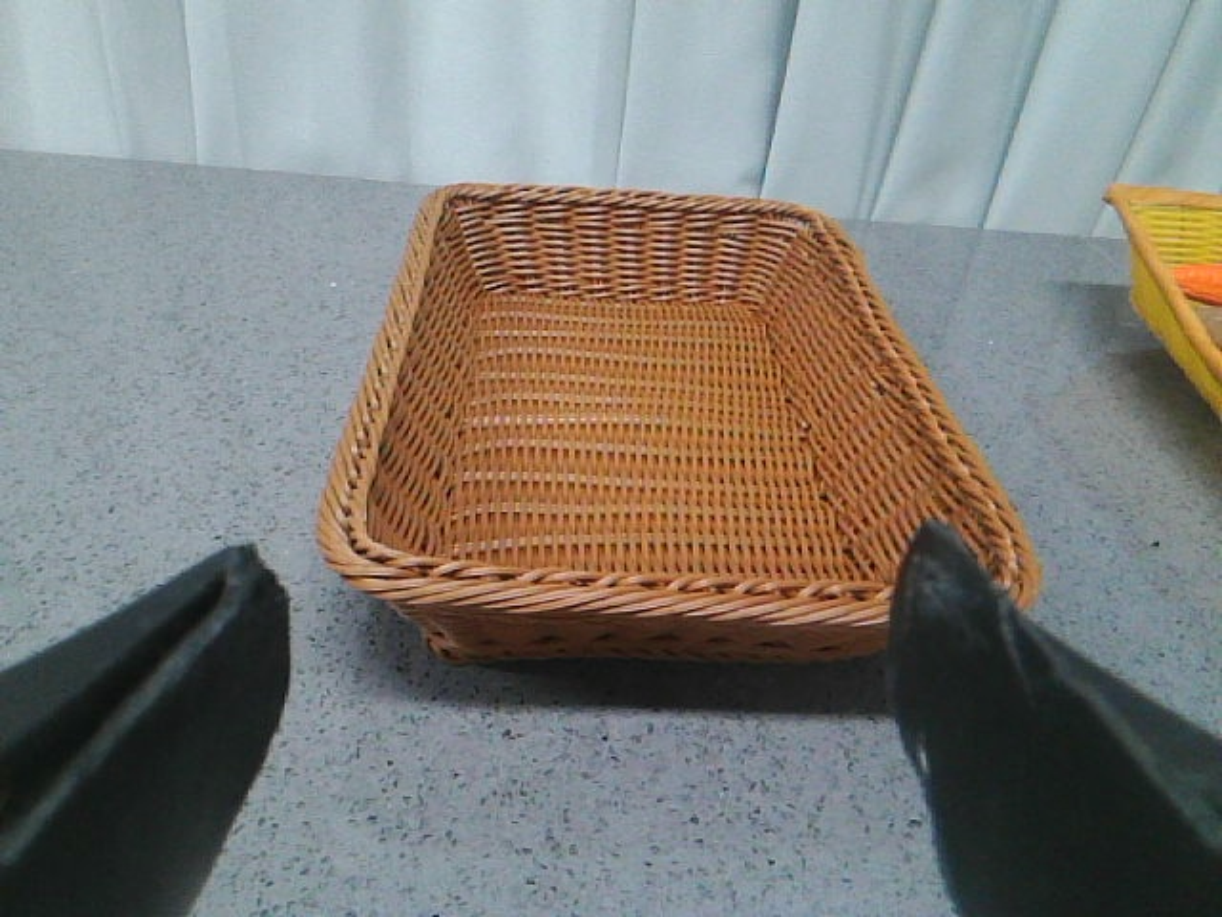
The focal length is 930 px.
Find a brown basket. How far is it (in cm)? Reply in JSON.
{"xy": [652, 428], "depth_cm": 45.9}
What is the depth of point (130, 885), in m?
0.075
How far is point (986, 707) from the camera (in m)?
0.085
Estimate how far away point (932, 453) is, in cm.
37.6
